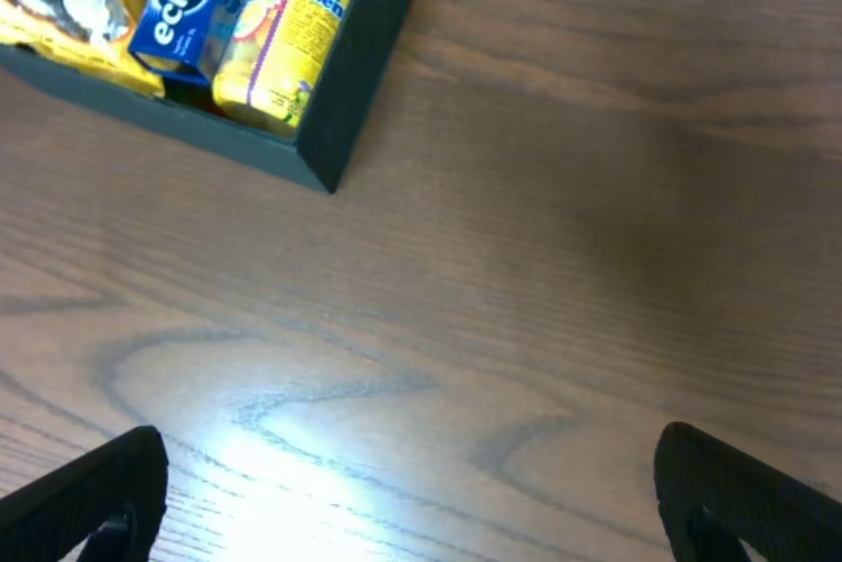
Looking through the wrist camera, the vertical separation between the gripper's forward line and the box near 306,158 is 0.9 inches up.
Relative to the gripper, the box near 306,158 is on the left.
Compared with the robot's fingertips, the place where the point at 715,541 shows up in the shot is lower.
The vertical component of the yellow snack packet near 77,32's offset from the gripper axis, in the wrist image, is 3.1 inches up.
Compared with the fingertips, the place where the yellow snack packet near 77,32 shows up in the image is higher.
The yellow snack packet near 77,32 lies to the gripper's left.
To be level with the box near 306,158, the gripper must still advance 6.7 inches.
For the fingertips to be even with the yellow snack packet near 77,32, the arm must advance 7.9 inches.
